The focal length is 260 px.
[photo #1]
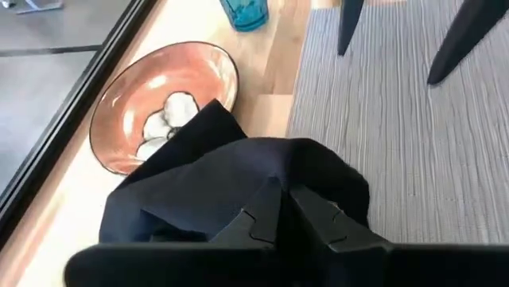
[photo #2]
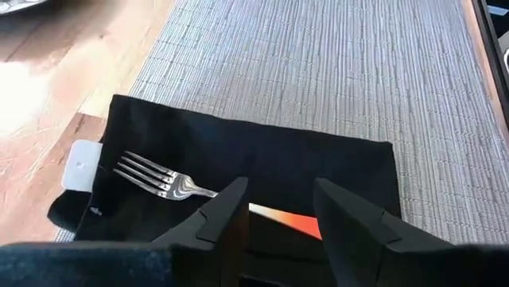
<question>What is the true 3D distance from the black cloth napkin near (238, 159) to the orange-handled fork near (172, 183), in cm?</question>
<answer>5.3 cm.</answer>
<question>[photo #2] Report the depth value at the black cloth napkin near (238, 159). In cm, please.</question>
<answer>20.8 cm.</answer>
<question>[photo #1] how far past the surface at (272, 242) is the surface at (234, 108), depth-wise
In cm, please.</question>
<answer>27.0 cm.</answer>
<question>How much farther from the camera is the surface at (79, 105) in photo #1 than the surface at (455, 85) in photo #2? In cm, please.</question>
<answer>12.2 cm.</answer>
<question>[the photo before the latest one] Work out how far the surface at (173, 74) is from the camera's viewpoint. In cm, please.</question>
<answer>37.4 cm.</answer>
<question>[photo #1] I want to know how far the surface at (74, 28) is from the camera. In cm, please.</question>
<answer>275.1 cm.</answer>
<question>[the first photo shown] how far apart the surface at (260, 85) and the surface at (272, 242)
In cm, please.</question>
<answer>29.6 cm.</answer>
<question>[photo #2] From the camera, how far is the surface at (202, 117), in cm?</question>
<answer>21.9 cm.</answer>
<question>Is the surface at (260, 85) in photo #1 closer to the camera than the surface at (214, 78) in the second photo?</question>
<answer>No.</answer>
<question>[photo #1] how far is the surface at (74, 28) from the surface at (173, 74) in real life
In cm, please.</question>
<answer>323.0 cm.</answer>
